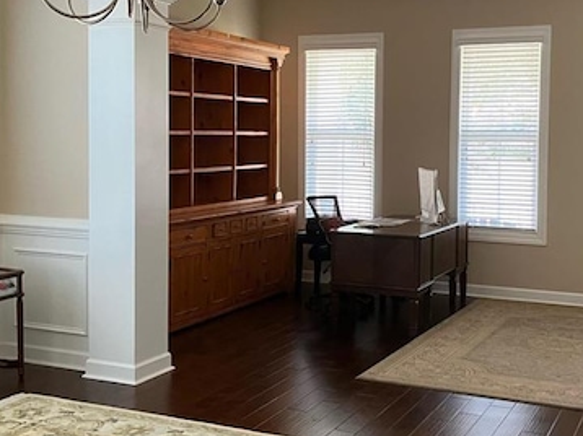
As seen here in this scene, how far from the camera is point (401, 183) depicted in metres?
7.89

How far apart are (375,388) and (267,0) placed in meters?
4.66

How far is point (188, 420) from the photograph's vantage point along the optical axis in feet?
14.2

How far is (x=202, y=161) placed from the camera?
7.23 meters

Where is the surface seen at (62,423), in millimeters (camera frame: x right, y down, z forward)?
(-1122, 1014, 4299)

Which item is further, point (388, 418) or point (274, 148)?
point (274, 148)

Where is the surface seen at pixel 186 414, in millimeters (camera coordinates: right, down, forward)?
(-538, 1011, 4454)

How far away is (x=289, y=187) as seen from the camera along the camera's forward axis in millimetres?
8509

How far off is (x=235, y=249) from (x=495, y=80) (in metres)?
2.75

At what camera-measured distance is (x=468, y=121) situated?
7.59 meters

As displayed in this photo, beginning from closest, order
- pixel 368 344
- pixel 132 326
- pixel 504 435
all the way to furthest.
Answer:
1. pixel 504 435
2. pixel 132 326
3. pixel 368 344

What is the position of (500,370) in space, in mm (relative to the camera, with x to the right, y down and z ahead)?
(1316, 957, 5279)

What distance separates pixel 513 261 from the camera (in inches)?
294

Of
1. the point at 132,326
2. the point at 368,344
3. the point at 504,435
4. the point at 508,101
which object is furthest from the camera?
the point at 508,101

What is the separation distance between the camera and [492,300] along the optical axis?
7457mm

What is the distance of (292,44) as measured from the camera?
8.26 m

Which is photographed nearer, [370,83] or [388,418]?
[388,418]

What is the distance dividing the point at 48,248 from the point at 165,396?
1302mm

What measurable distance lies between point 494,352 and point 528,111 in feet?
8.39

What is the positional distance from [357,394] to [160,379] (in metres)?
1.18

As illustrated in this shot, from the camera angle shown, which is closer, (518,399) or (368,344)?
(518,399)

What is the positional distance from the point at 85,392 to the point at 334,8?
15.2 ft

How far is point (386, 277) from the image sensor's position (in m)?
6.43
